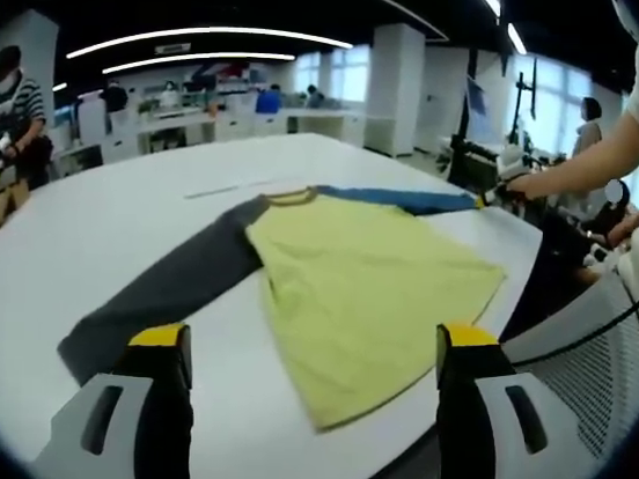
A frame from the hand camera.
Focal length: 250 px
Q: Which sits in front relative to the camera, pixel (x=279, y=277) or pixel (x=418, y=93)? Format: JSON
A: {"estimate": "pixel (x=279, y=277)"}
Q: Checking: how far is pixel (x=332, y=275) from my camera right now, in inches? Format: JSON
A: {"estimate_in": 12.6}
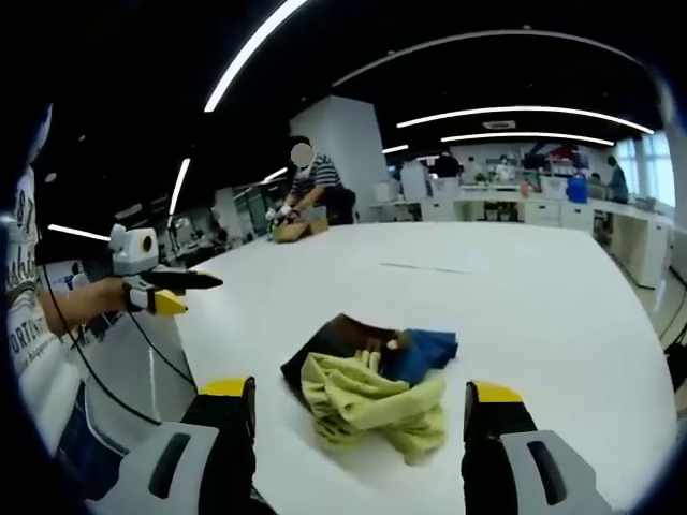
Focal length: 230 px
Q: Which sits in front relative to the camera, pixel (x=373, y=416) or pixel (x=277, y=387)? Format: JSON
A: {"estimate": "pixel (x=373, y=416)"}
Q: Checking: how far is pixel (x=357, y=365) from my camera right now, in inches? Format: JSON
A: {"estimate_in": 8.2}
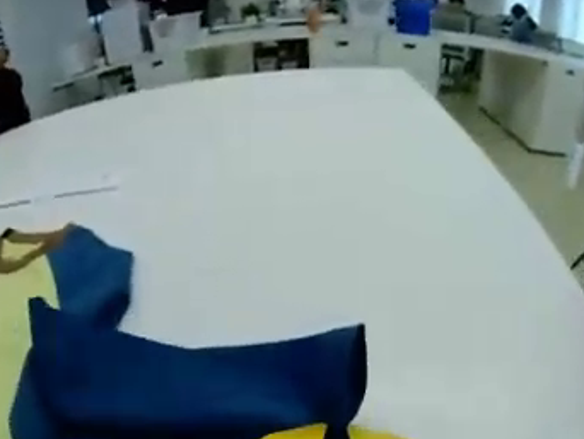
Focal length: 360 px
Q: Which sits in front relative to the camera, pixel (x=52, y=113) or pixel (x=294, y=199)? Format: JSON
A: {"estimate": "pixel (x=294, y=199)"}
Q: Checking: how far is pixel (x=166, y=74) from my camera right now, in inches? Format: JSON
A: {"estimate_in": 84.2}
